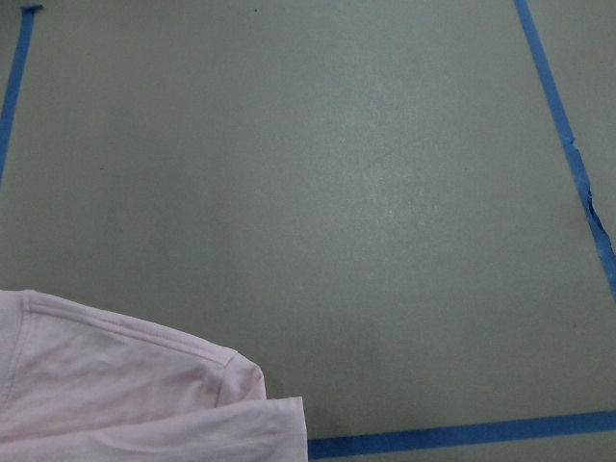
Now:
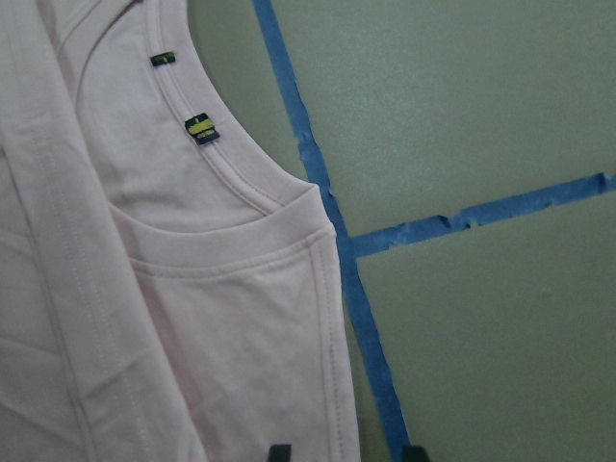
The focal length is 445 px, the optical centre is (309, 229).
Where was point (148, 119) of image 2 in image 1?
out of view
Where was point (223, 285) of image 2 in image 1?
out of view
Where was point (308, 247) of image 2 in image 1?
out of view
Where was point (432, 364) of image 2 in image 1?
out of view
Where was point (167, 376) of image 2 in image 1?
out of view
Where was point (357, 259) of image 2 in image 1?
out of view
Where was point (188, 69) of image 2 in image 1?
out of view
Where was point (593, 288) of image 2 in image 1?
out of view
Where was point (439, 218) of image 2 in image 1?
out of view
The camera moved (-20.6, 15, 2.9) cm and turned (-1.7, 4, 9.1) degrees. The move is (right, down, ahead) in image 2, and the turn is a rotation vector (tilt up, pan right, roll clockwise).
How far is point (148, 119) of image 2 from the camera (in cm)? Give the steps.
In image 1: out of view, so can't triangulate
Estimated depth ≈ 22.1 cm
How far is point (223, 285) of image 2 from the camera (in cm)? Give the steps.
In image 1: out of view, so can't triangulate
Estimated depth ≈ 19.0 cm
